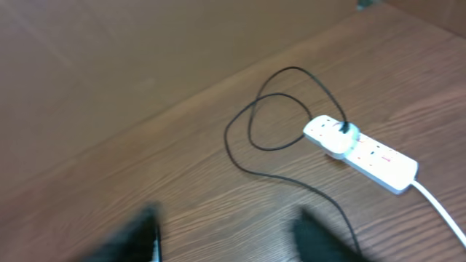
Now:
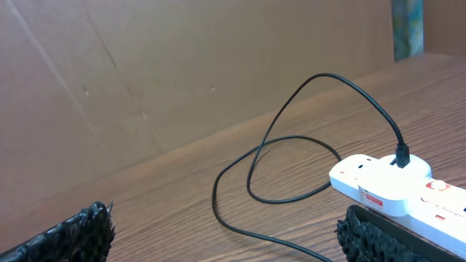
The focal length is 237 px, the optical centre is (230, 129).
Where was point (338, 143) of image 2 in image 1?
[309, 101]
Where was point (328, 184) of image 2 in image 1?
[303, 135]
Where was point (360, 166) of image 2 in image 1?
[323, 125]
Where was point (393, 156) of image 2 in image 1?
[340, 125]
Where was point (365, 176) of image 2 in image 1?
[325, 137]
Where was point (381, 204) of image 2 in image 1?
[331, 154]
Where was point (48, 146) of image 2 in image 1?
[69, 117]
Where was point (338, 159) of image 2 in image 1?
[309, 116]
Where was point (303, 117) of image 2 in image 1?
[282, 73]
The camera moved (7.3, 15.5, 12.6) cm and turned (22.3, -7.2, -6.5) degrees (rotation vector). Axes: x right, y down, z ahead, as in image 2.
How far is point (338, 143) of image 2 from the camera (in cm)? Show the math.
Match in image 1: (309, 101)
Lens distortion: small
With the camera's turn undone = (309, 101) rotated by (-22.3, 7.2, 6.5) degrees = (345, 208)
Parallax in y = 208 - 143 = 65 px
Pixels from centre = 208 - 129 = 79 px
Depth = (focal length * move down - pixels from centre * move ahead) / parallax = (237 * 15.5 - 79 * 12.6) / 65 = (3673.5 - 995.4) / 65 = 2678.1 / 65 = 41.2 cm
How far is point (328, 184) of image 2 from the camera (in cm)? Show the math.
Match in image 1: (303, 135)
Lens distortion: small
With the camera's turn undone = (303, 135) rotated by (-22.3, 7.2, 6.5) degrees = (340, 248)
Parallax in y = 248 - 184 = 64 px
Pixels from centre = 248 - 129 = 119 px
Depth = (focal length * move down - pixels from centre * move ahead) / parallax = (237 * 15.5 - 119 * 12.6) / 64 = (3673.5 - 1499.4) / 64 = 2174.1 / 64 = 34.0 cm
